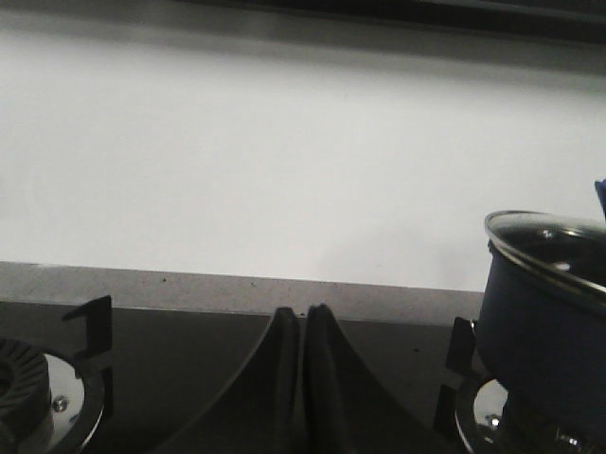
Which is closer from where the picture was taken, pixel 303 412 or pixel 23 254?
pixel 303 412

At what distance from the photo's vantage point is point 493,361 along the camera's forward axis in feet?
1.033

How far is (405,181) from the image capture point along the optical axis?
1.784 ft

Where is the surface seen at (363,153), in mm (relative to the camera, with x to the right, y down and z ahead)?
(68, -62, 531)

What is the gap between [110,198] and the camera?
0.537m

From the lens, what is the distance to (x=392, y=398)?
7.6cm

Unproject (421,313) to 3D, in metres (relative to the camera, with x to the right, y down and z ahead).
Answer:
(0.133, 0.119, 0.527)

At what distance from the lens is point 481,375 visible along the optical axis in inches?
15.89

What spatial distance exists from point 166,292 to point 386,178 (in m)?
0.282

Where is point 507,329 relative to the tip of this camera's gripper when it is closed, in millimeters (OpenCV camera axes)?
(130, 44, 183)

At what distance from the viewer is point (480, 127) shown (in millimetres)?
530

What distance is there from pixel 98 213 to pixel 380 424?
537 mm

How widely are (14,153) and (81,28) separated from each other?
0.519ft

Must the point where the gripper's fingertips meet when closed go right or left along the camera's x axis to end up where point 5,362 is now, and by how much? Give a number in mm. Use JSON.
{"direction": "left", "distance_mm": 210}

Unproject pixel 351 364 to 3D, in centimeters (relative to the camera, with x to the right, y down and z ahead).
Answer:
(0.9, 2.8, 8.5)

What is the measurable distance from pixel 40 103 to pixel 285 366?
0.519 meters

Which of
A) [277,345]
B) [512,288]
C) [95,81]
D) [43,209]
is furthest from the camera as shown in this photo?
[43,209]

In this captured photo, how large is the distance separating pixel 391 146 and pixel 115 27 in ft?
1.038

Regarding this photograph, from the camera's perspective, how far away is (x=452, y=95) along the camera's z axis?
518mm

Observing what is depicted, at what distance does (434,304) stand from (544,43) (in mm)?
312

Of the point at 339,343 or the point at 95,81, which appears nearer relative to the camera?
the point at 339,343

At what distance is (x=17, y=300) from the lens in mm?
482

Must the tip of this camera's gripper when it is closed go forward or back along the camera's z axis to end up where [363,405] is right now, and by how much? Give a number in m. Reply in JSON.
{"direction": "back", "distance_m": 0.044}

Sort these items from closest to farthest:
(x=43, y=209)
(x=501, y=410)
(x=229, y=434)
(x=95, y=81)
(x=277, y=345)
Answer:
(x=229, y=434) < (x=277, y=345) < (x=501, y=410) < (x=95, y=81) < (x=43, y=209)

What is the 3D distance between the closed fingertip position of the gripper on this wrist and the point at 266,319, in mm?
380

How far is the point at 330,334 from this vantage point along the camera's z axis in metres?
0.096

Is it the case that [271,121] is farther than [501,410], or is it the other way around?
[271,121]
